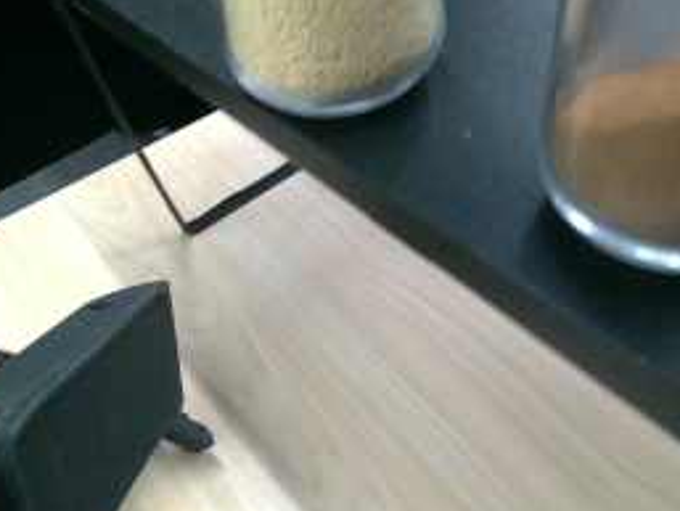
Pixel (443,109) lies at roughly 16.1 cm from the camera.
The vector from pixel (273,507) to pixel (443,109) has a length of 22.4 cm.
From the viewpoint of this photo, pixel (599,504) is 26.9 cm away.
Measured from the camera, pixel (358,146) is 15.5 cm away.
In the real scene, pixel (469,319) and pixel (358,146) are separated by 22.4 cm, point to point.
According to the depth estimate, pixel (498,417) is 30.8 cm from the camera.
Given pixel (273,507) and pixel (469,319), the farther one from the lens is pixel (469,319).
